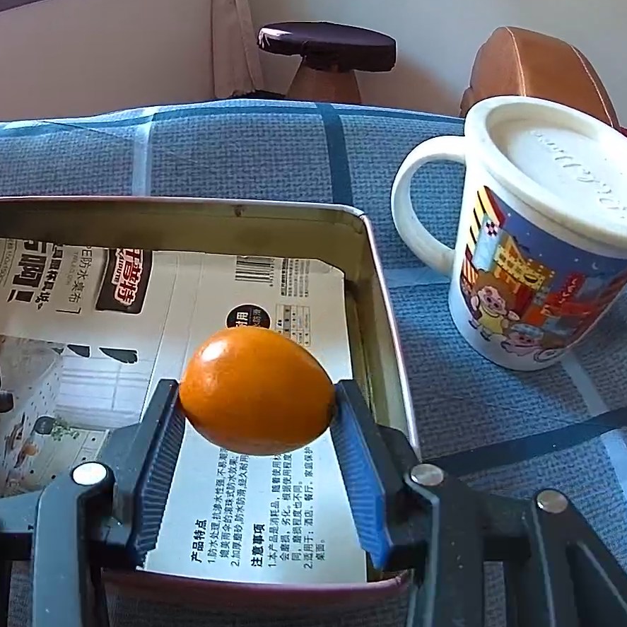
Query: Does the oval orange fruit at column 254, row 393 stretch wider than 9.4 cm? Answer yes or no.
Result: No.
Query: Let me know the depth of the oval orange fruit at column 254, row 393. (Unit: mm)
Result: Approximately 103 mm.
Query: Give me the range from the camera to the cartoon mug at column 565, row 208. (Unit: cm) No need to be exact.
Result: Depth: 11 cm.
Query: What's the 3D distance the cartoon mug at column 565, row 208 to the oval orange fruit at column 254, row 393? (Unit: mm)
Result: They're about 109 mm apart.
